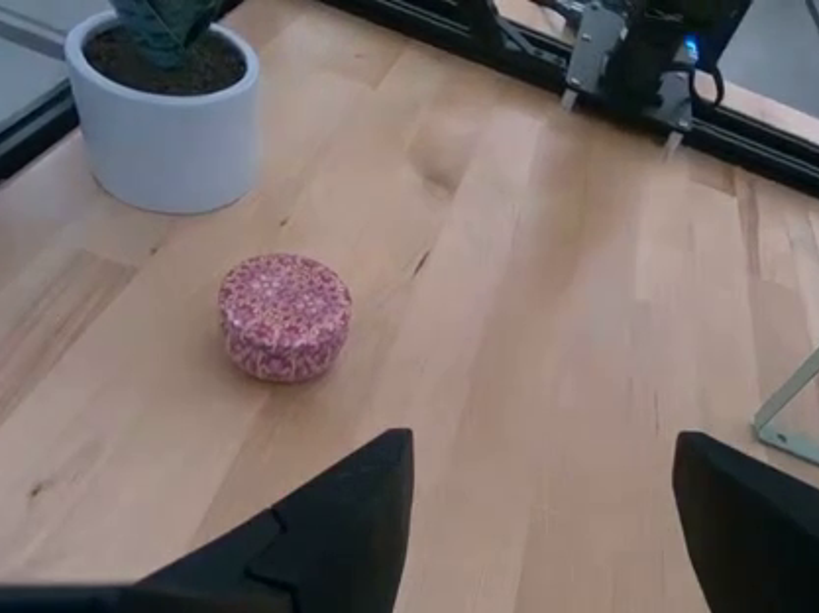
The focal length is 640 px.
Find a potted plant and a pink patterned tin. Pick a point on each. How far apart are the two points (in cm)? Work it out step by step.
Potted plant: at (165, 99), depth ≈ 31.8 cm
Pink patterned tin: at (287, 313), depth ≈ 30.1 cm
Offset in the image plane ≈ 12.8 cm
Depth offset = 31.8 - 30.1 = 1.7 cm
Straight-line distance = √(offset in the image plane² + depth offset²) = √(12.8² + 1.7²) = 12.9 cm
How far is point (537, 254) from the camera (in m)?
0.444
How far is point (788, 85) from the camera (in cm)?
310.0
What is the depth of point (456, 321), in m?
0.383
